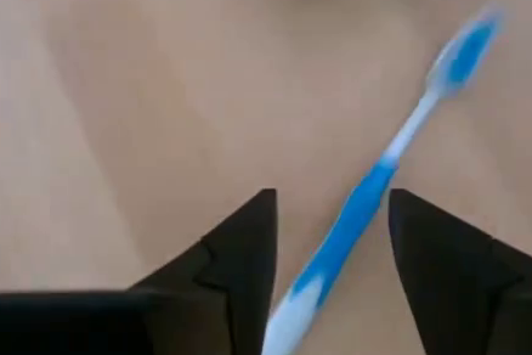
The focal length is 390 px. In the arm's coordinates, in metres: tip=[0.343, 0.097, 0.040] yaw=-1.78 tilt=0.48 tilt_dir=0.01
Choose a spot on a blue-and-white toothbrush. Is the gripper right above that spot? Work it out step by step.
Blue-and-white toothbrush: at (452, 71)
Where the gripper would land: (341, 198)
Gap right in the image ≈ 0.045 m
Gap up in the image ≈ 0.051 m
Image right, in the arm's axes = (cos(yaw), sin(yaw)) = (cos(-1.78), sin(-1.78)) = (-0.208, -0.978)
Image up, in the arm's axes = (-sin(yaw), cos(yaw)) = (0.978, -0.208)
Move = gap right × image right + gap up × image up = 0.045 × (-0.208, -0.978) + 0.051 × (0.978, -0.208) = (0.041, -0.055) m
Target = tip + move = (0.343, 0.097) + (0.041, -0.055) = (0.384, 0.042) m
Length of the move = √(0.041² + (-0.055)²) = 0.069 m
Lined up (within 0.02 m)? 0.069 ≥ 0.02, so no
